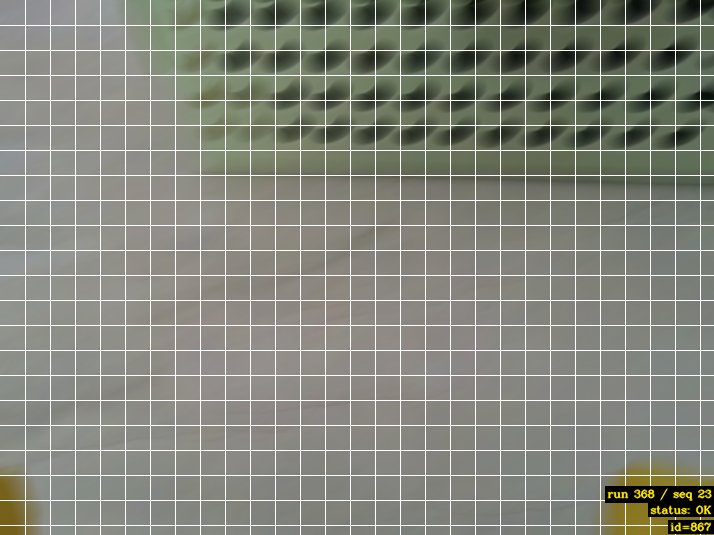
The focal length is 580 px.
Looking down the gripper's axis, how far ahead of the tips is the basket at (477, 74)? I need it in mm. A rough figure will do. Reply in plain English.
124 mm ahead.
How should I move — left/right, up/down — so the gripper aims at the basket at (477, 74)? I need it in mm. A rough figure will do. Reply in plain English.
Correction is 51 mm to the right and 50 mm up.
